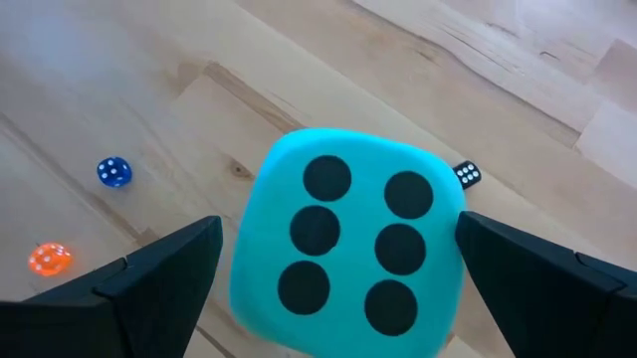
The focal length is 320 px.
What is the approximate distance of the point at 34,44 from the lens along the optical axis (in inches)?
9.20

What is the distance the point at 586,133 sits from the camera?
0.197 m

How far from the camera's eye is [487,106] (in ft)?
0.672

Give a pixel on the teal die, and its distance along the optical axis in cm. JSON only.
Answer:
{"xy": [347, 253], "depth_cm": 10.7}

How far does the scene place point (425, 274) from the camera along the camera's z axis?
4.14 inches

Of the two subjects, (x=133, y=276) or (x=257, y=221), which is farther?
(x=257, y=221)

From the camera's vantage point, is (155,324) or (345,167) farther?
(345,167)

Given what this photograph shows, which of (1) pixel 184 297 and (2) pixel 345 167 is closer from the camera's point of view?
(1) pixel 184 297

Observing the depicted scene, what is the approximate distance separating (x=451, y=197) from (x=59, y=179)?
233mm

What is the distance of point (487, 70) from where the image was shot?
21.1 centimetres

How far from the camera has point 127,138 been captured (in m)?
0.212

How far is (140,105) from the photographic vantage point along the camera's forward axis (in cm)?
21.7

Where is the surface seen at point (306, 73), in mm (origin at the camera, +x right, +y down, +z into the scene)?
(-7, -70, 217)

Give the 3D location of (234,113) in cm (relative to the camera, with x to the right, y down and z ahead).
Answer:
(-5.4, -4.2, 21.2)

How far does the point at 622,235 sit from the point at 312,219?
191 mm

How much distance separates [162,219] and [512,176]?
213mm

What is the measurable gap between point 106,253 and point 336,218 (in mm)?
161

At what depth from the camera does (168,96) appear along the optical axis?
0.218 meters
